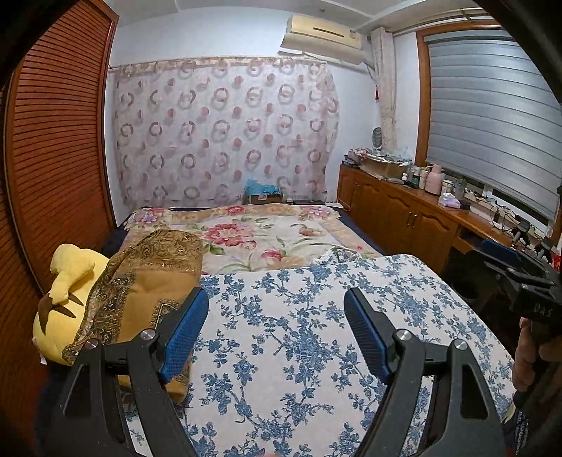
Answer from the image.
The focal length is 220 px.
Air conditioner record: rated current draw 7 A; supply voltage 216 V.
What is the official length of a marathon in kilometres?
42.195 kilometres
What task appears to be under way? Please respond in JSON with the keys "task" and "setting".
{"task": "arranging bedding", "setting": "bedroom"}
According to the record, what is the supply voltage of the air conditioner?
216 V
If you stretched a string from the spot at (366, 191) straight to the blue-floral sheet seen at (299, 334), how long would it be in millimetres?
Approx. 1850 millimetres.
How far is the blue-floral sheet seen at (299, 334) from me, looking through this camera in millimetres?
Approx. 295 millimetres.
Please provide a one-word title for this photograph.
Bedroom
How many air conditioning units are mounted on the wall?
One
